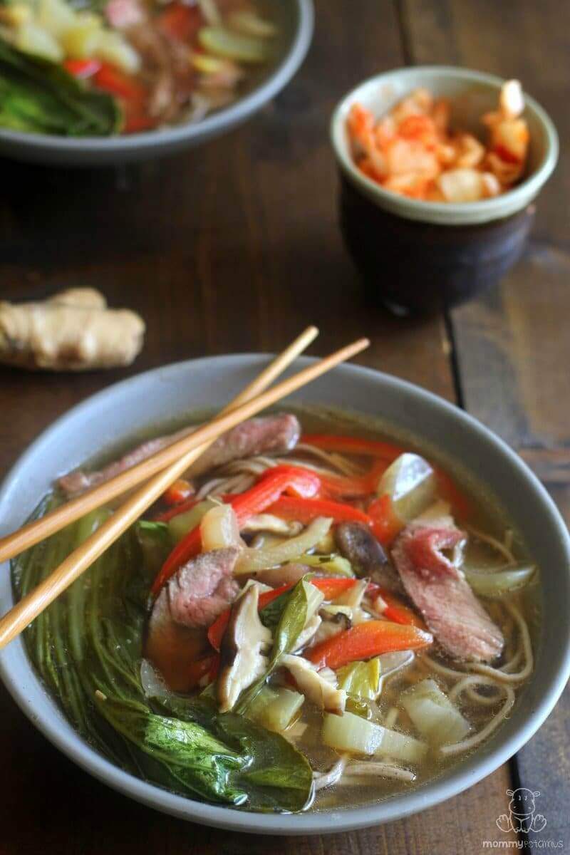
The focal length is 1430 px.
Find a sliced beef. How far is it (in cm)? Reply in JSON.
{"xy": [215, 454], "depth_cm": 51.6}
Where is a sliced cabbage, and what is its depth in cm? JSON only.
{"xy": [370, 739], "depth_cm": 43.6}
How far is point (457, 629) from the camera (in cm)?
46.5
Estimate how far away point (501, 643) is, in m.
0.465
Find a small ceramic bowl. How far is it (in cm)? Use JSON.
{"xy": [437, 230], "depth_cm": 55.6}
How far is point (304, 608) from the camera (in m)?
0.443
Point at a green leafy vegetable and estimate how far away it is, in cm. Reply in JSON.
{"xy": [117, 695], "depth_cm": 43.7}
